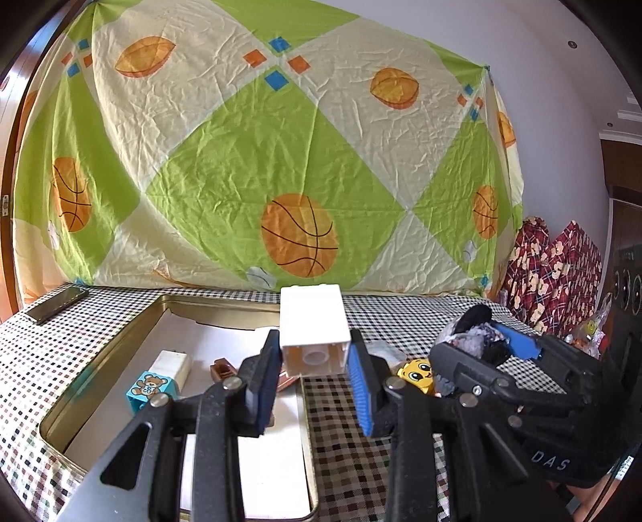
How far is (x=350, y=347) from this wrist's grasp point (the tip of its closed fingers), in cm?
2.9

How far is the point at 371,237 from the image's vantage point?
503 mm

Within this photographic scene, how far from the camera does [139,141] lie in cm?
32.0

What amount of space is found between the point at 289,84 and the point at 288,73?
30 millimetres

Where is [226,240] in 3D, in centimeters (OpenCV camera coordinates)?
(-16.2, -6.3, 43.2)

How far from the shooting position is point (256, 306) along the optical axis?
1.111ft

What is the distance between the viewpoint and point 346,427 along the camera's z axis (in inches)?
7.71

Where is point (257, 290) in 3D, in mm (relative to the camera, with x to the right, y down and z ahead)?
(-118, 35, 505)

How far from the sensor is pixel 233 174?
0.395m

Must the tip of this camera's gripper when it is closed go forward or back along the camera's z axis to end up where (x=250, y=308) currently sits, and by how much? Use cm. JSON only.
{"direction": "forward", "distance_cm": 20.7}

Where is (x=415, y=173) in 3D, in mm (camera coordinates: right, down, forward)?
(232, -230, 490)

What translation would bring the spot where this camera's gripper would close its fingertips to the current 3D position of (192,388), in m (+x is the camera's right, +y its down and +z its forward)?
(-0.124, 0.082, 0.079)

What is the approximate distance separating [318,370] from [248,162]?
39.1cm

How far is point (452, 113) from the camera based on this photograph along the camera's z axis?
47.6cm

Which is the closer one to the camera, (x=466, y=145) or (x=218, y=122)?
(x=218, y=122)

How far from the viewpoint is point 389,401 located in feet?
0.240

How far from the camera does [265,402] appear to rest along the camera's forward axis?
76mm

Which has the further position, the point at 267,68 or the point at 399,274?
the point at 399,274

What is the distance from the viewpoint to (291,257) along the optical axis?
466 mm

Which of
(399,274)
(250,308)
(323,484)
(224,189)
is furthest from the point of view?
(399,274)

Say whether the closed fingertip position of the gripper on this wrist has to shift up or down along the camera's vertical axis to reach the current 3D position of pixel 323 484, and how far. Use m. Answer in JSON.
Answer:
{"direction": "down", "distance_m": 0.124}

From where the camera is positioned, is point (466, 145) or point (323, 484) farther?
point (466, 145)

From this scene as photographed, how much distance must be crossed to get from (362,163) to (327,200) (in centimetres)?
11.1

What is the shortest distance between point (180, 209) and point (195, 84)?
25.2cm

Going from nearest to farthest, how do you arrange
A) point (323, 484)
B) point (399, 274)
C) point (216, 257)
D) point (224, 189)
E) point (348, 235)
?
point (323, 484) < point (224, 189) < point (216, 257) < point (348, 235) < point (399, 274)

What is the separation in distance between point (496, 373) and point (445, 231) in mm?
549

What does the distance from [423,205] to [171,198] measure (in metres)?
0.535
